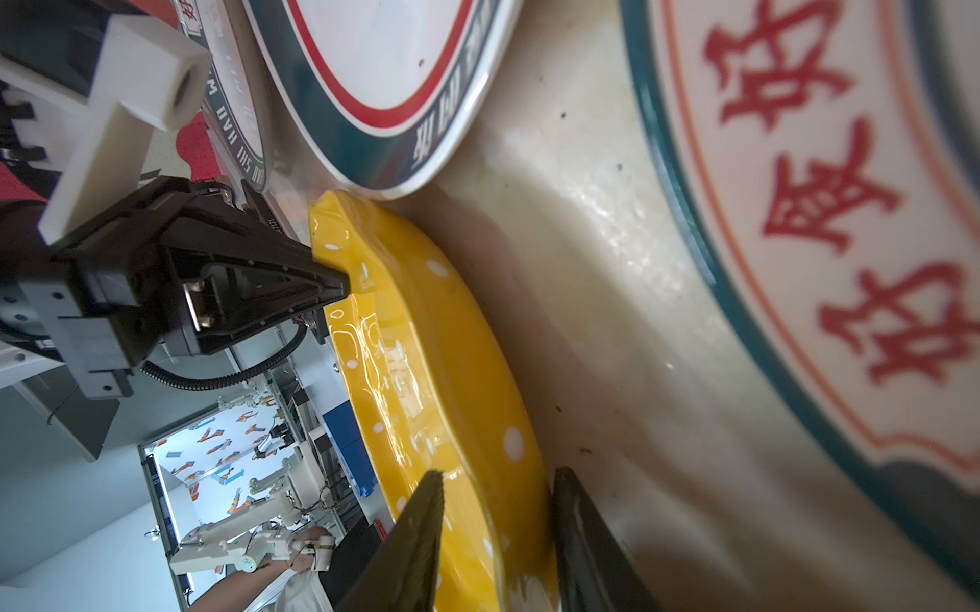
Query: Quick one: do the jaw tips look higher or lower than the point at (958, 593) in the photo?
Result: higher
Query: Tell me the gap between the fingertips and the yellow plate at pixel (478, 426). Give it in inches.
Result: 0.9
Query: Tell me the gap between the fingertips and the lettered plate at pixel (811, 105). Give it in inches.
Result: 3.8
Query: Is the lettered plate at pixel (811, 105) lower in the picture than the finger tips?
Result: no
